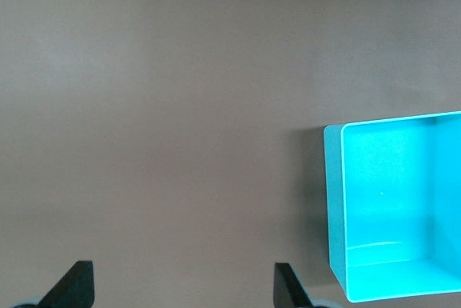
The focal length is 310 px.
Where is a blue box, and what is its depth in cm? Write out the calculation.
Position in the image: (394, 169)
Edge pixels: (392, 118), (400, 297)
Span in pixels = sqrt((400 - 392)^2 + (297 - 118)^2) = 179 px
Physical span: about 32.9 cm
Distance from the camera = focal length * physical span / span in pixels = 310 * 32.9 / 179 = 57.0 cm
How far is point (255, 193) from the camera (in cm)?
61.9
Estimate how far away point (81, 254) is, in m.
0.636
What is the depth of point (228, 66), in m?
0.581
